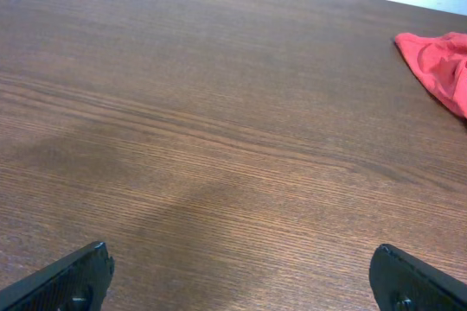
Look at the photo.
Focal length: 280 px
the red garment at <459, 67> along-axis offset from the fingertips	28 centimetres
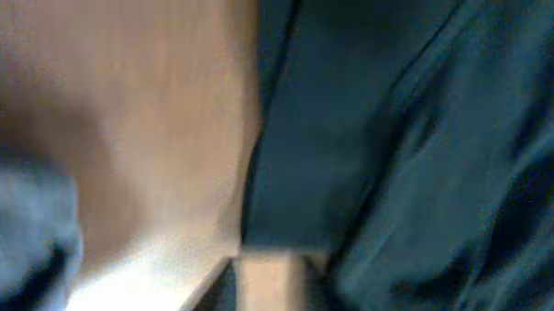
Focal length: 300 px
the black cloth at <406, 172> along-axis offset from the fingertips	8 centimetres
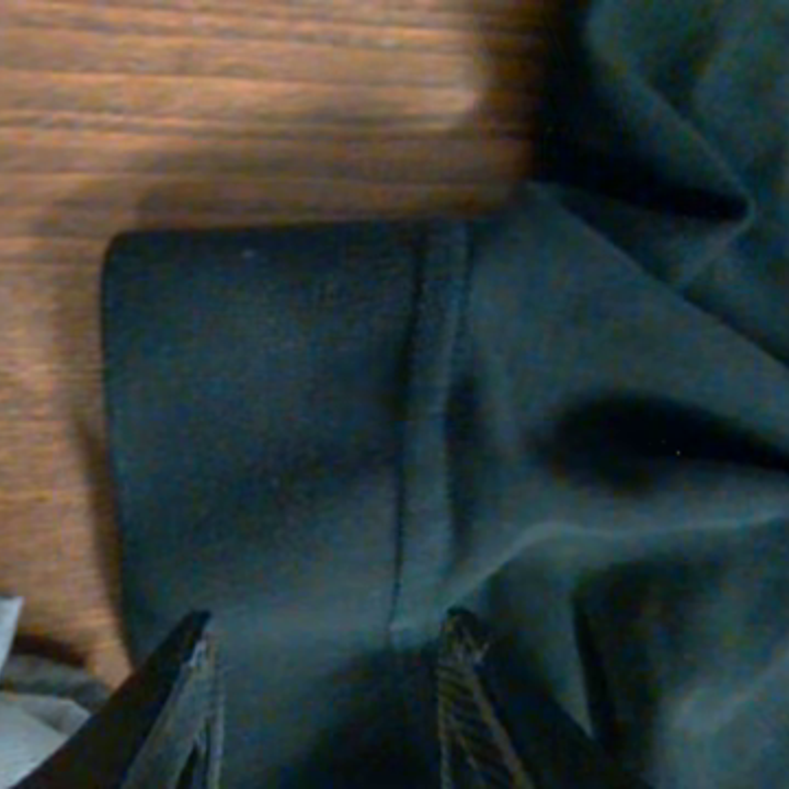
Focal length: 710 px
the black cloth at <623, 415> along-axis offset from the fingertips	8 centimetres
